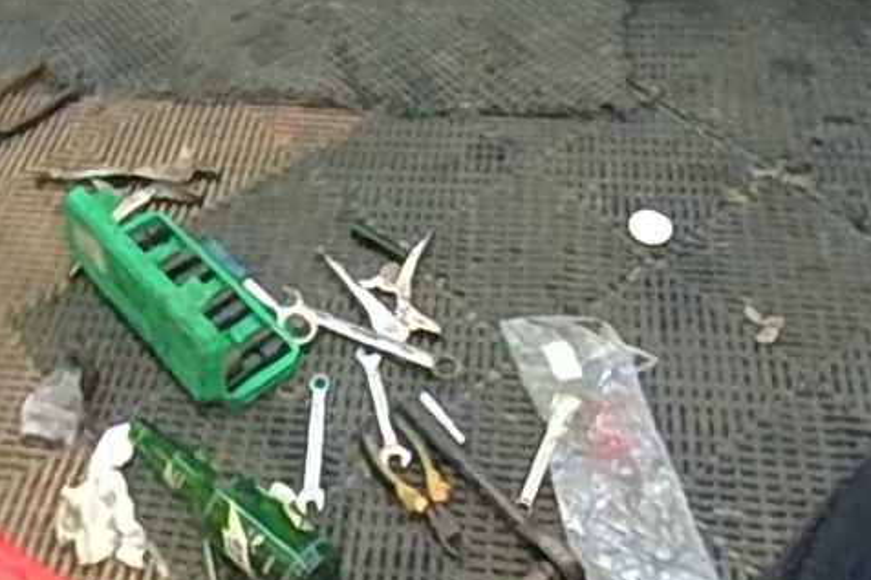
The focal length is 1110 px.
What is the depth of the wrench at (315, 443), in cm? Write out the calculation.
Edge pixels: (317, 374), (310, 513)
Physical span parallel to the image plane: about 13.7 cm
Span in the image = sqrt((317 - 310)^2 + (513 - 374)^2) = 139 px
Depth = focal length * physical span / span in the image = 1110 * 13.7 / 139 = 109.4 cm
